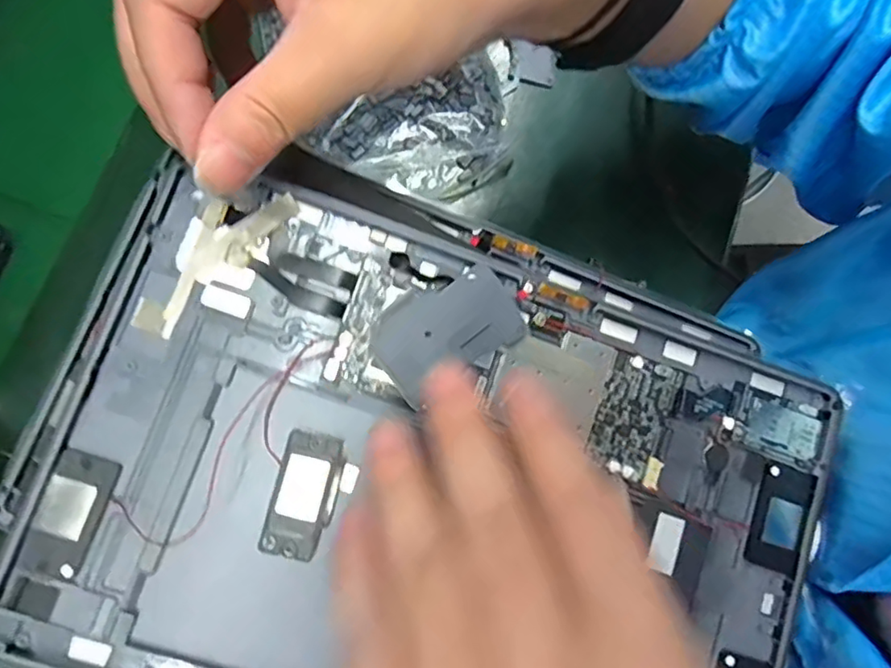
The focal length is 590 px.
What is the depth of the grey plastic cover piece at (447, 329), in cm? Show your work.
Edge pixels: (382, 370), (506, 286)
Physical size ≈ 5.0 cm
Size in pixels = √((506 - 382)² + (370 - 286)²) = 150 px
Depth = focal length · physical size / size in pixels = 590 · 5.0 / 150 = 19.7 cm
